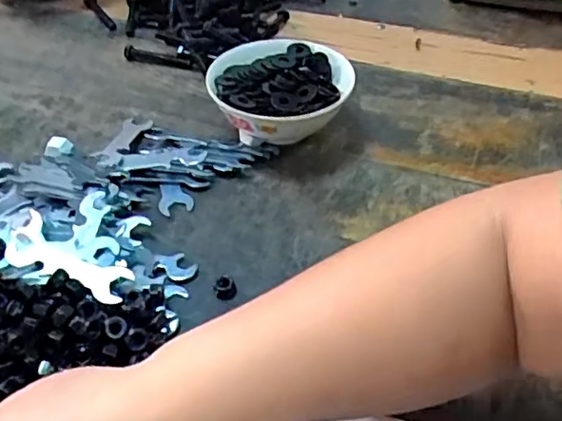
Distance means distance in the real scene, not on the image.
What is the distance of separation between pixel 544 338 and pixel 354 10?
60.5 cm

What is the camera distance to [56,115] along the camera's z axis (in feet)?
2.047

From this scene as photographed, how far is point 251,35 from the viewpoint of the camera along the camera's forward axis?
719 millimetres

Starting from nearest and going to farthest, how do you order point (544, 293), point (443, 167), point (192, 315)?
point (544, 293) < point (192, 315) < point (443, 167)

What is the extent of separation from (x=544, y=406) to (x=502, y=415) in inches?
1.11

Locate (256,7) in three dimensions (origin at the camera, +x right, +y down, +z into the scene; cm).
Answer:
(-3.2, -26.1, 75.6)

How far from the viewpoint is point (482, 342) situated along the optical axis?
1.014 feet

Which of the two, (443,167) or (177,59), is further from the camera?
(177,59)

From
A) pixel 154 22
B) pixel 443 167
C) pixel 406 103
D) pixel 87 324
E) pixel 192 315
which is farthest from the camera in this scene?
pixel 154 22

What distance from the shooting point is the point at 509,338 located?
311 millimetres

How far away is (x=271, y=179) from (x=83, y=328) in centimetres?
22.2

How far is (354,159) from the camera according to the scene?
1.883ft

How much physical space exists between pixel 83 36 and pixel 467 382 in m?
0.640

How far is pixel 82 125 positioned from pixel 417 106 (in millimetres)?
354

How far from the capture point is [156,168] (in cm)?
54.5

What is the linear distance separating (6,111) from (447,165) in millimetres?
455

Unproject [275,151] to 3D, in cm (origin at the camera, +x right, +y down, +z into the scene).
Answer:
(-0.5, -5.8, 58.3)

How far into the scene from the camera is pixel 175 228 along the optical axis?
20.15 inches

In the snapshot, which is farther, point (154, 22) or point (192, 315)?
point (154, 22)

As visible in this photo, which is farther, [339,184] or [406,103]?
[406,103]

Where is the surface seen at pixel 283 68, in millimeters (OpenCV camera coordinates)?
(3, -139, 583)

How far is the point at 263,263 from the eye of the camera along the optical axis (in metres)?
0.483

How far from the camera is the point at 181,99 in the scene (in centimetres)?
64.9
